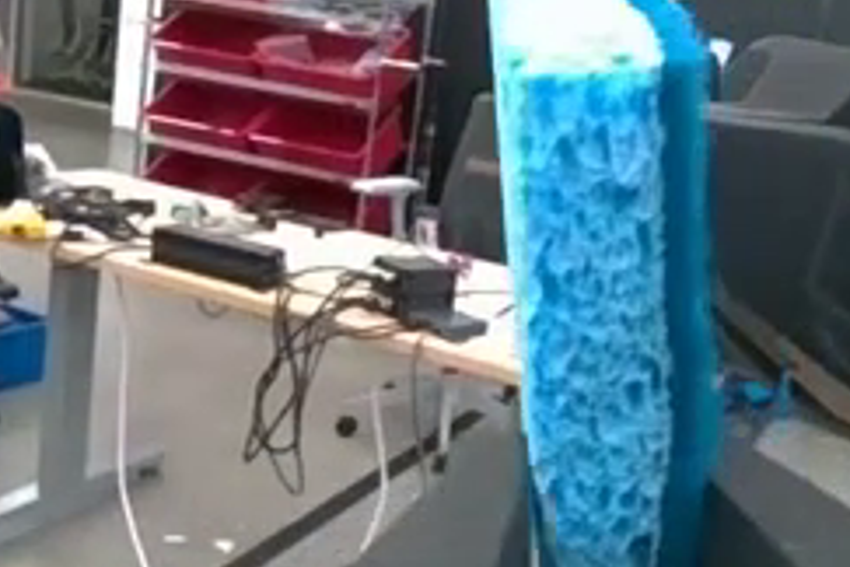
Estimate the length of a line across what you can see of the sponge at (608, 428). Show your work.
Physical size ≈ 1.6 cm
Opposite edges: (527, 434), (719, 420)
Apparent size = √((719 − 527)² + (434 − 420)²) = 193 px
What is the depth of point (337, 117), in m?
4.974
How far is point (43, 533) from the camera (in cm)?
267.8
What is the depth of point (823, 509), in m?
0.086
